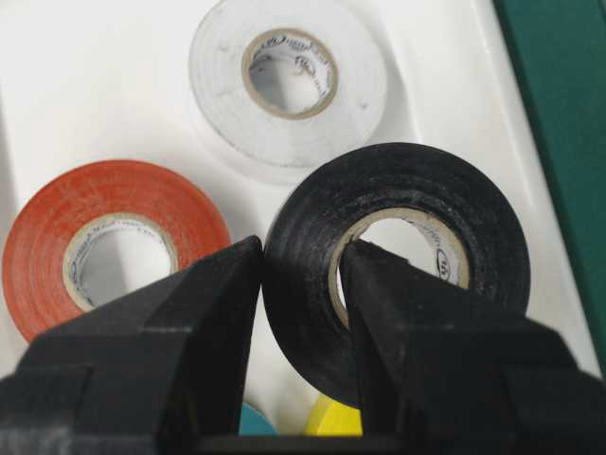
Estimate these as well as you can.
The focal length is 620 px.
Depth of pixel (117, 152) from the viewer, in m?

Maybe 0.231 meters.

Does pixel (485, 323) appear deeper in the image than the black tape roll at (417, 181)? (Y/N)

N

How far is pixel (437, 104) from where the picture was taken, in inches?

Estimated at 10.1 inches.

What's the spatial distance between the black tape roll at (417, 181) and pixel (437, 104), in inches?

Approximately 4.5 inches.

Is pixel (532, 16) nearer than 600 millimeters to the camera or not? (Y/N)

Y

